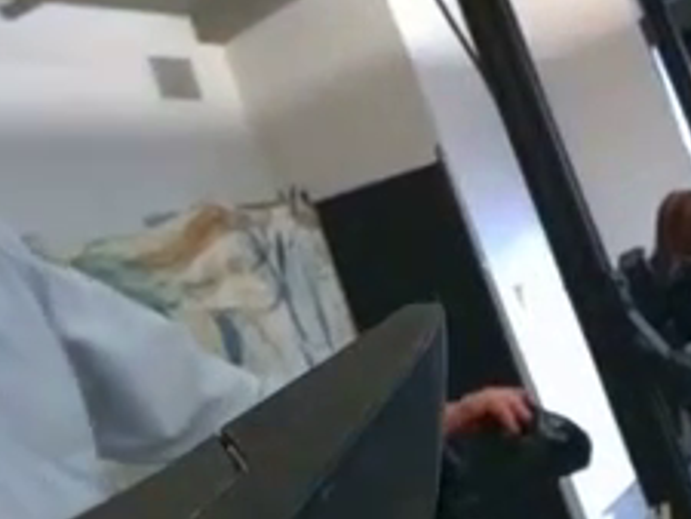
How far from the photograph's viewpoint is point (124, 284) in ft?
9.744

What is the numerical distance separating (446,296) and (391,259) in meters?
0.240

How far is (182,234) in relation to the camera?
318.6 cm

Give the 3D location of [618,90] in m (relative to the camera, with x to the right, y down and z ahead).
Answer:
(1.106, -0.686, 3.929)

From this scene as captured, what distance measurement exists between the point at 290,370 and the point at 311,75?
1.414 meters

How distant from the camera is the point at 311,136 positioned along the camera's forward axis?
416.1cm

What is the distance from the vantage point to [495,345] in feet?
11.598

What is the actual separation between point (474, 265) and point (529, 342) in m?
0.354

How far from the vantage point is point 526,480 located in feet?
3.430

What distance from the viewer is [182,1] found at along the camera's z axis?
4334mm

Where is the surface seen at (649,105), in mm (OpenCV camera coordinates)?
(1198, -607, 3805)

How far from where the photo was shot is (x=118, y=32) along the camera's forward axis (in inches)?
163.47

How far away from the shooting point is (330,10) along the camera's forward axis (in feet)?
13.613

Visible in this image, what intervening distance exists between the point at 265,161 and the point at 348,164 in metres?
0.416

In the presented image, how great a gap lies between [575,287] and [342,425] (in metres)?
0.751

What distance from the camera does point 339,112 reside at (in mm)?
4088

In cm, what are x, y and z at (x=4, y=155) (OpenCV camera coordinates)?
(-108.4, -35.3, 359.3)

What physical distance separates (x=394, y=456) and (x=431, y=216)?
11.749 feet
